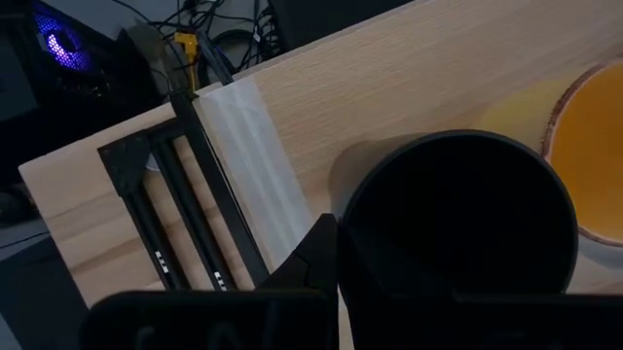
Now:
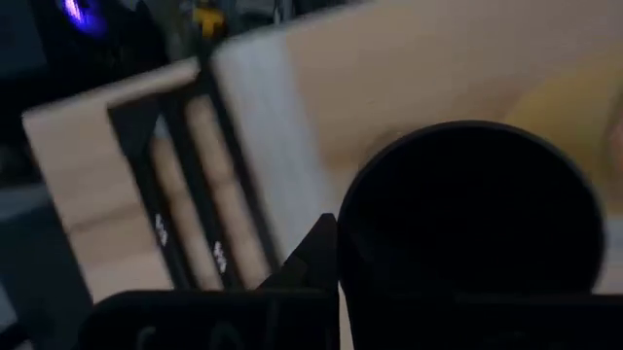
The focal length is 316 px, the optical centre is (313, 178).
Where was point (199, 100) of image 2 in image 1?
[185, 135]
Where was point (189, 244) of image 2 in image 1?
[189, 271]
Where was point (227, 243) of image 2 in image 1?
[225, 266]
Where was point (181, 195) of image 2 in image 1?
[177, 227]
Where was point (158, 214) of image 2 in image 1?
[157, 244]
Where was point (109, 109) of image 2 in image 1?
[99, 148]
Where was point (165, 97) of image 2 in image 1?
[154, 134]
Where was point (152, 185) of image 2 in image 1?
[149, 218]
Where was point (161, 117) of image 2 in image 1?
[151, 152]
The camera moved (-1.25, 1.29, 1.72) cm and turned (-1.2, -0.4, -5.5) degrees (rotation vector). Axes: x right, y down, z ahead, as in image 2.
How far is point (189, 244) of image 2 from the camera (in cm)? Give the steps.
In image 1: (189, 271)
Lens distortion: small
With the camera's turn undone = (189, 271) rotated by (1.2, 0.4, 5.5) degrees = (184, 252)
Disparity in y = 252 - 244 = 8 px, too small to triangulate
Estimated depth ≈ 38.0 cm
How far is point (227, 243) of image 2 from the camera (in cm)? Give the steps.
In image 1: (225, 266)
Lens distortion: small
With the camera's turn undone = (225, 266) rotated by (1.2, 0.4, 5.5) degrees = (220, 250)
Disparity in x = 220 - 227 = -7 px, too small to triangulate
Estimated depth ≈ 37.1 cm
